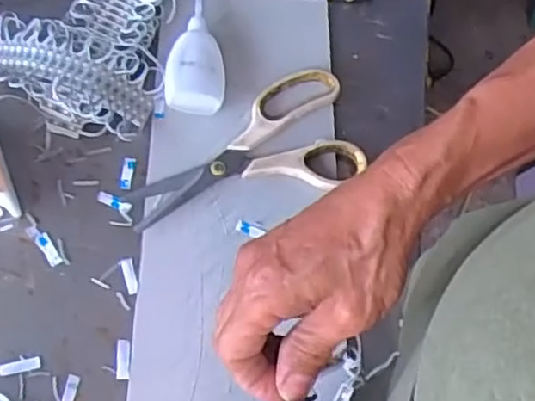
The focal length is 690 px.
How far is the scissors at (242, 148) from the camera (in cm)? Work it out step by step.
Edge pixels: (134, 228), (357, 146)
Physical size across the view ≈ 17.6 cm
Size in the image = √((357 − 134)² + (228 − 146)²) = 238 px
Distance = focal length × physical size ÷ size in the image = 690 × 17.6 ÷ 238 = 51.0 cm
